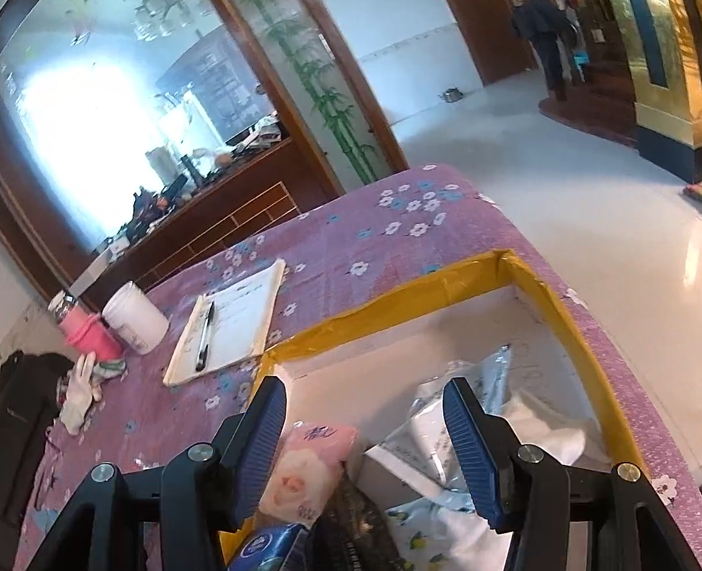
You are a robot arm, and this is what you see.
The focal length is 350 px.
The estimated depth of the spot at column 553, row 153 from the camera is 1.882 meters.
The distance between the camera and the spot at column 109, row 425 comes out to 0.427 meters.
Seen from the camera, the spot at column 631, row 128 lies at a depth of 1.491 meters.
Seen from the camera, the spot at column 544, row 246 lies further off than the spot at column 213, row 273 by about 0.742 meters.
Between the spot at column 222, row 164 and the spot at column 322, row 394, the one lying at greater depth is the spot at column 222, row 164.
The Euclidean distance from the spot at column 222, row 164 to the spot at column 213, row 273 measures 0.716 meters.
